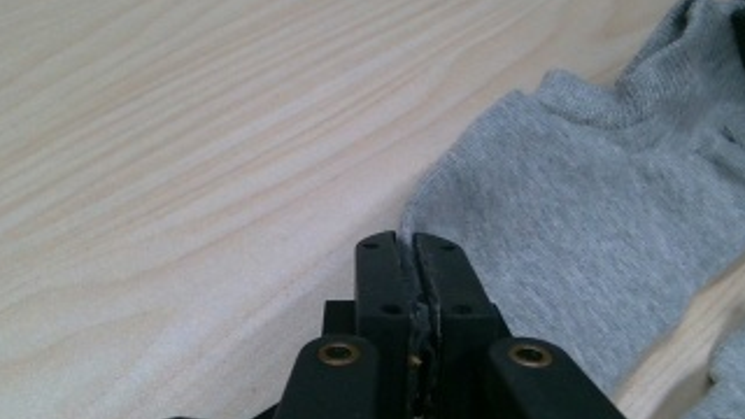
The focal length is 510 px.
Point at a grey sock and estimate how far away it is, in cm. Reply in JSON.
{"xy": [604, 189], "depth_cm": 14.9}
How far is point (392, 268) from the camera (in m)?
0.09
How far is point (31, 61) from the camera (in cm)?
18.8
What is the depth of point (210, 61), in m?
0.19
